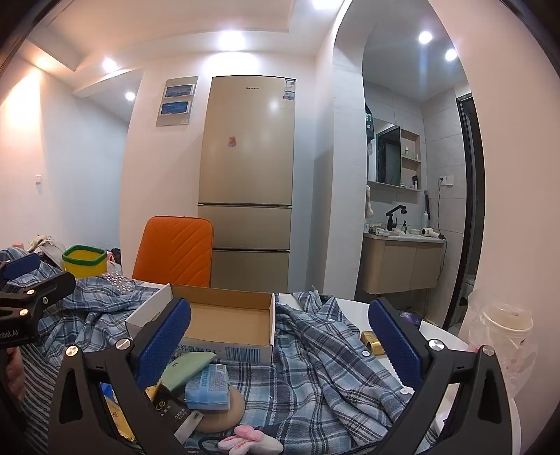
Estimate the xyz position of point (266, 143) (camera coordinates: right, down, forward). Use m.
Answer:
(-0.074, -0.504, 1.096)

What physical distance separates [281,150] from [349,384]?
3.650 ft

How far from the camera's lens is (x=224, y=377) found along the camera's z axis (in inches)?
7.34

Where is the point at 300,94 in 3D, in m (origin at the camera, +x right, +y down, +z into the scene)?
(0.177, -1.210, 1.549)

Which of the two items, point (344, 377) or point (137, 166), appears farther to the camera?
point (137, 166)

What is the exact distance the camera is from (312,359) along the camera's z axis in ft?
0.90

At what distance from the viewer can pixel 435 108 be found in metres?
1.45

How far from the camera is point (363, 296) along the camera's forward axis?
176.3 centimetres

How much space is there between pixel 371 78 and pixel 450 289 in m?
2.10

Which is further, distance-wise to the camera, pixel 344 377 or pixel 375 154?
pixel 375 154

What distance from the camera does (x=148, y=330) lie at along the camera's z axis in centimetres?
7.0

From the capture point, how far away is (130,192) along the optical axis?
150.1 cm

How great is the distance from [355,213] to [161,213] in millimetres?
1462

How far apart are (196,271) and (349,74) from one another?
5.079ft

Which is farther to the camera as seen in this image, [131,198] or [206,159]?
[131,198]

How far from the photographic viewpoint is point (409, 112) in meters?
1.66

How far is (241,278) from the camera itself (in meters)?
1.17

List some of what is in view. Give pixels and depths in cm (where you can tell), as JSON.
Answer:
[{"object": "blue tissue pack", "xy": [208, 387], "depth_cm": 15.6}, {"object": "pink plush toy", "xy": [244, 439]}, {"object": "clear plastic cup", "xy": [504, 336]}, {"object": "green pouch", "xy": [185, 371], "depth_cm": 18.2}]
